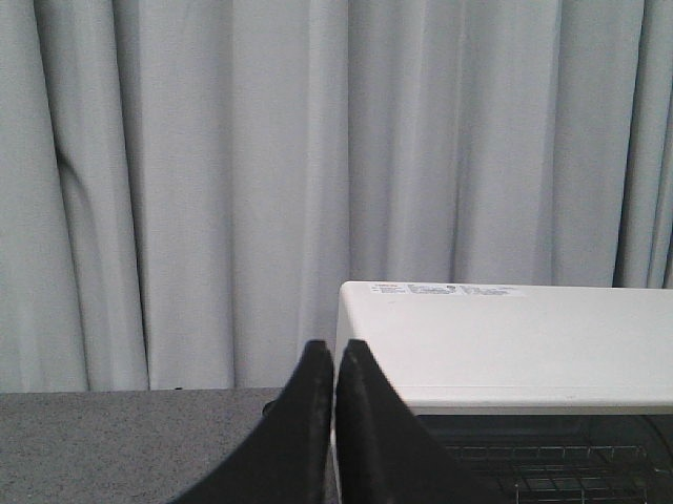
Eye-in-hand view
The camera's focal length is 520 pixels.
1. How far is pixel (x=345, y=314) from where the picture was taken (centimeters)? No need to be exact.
45
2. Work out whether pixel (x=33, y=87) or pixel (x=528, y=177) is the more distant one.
pixel (x=528, y=177)
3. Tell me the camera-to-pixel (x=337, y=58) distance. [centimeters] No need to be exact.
58
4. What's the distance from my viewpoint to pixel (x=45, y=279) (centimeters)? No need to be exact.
61
